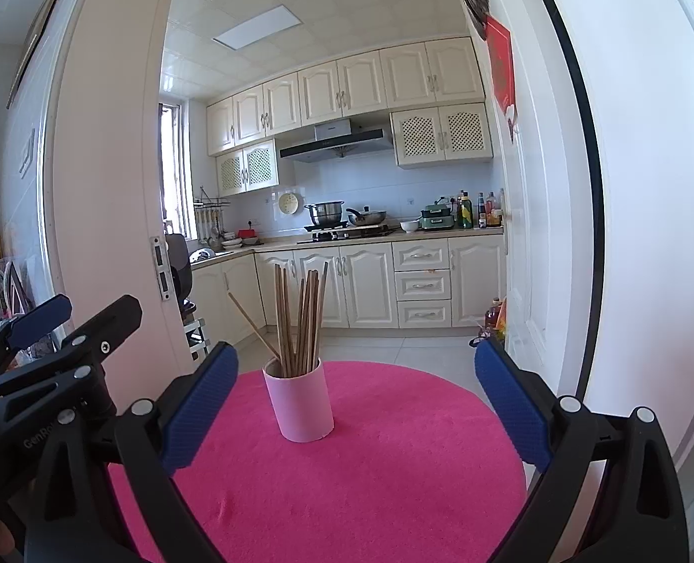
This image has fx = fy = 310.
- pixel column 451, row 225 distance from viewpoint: 2.2 meters
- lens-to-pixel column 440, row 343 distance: 2.2 meters
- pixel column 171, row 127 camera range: 2.4 meters
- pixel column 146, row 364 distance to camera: 0.5 meters
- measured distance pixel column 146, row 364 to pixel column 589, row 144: 0.9 meters
